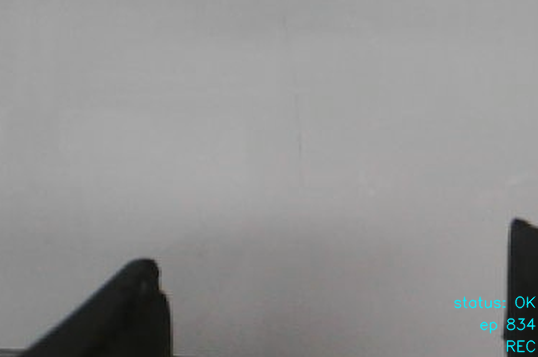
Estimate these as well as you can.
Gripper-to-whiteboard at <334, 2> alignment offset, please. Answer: left 0.2 centimeters, up 1.2 centimeters
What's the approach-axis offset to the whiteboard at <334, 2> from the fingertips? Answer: around 19.1 centimeters
